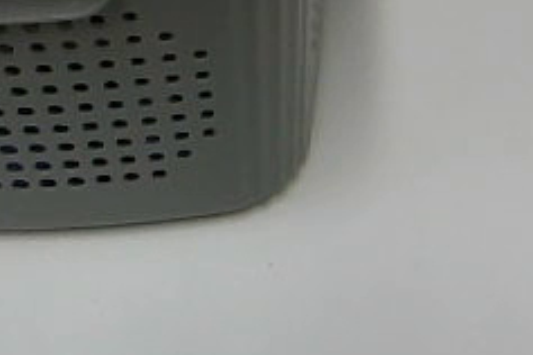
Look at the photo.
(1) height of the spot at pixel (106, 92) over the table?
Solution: It's 3.4 in up.
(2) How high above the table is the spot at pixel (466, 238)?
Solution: It's 0.0 in up.
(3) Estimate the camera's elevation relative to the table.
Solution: The camera is at 14.0 in.
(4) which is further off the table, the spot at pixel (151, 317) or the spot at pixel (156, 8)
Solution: The spot at pixel (156, 8) is higher.
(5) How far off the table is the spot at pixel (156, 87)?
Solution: Its height is 3.4 in.
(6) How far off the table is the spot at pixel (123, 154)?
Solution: It's 2.1 in up.
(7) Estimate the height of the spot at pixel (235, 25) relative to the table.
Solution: Its height is 4.4 in.
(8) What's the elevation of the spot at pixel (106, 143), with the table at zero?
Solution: It's 2.3 in up.
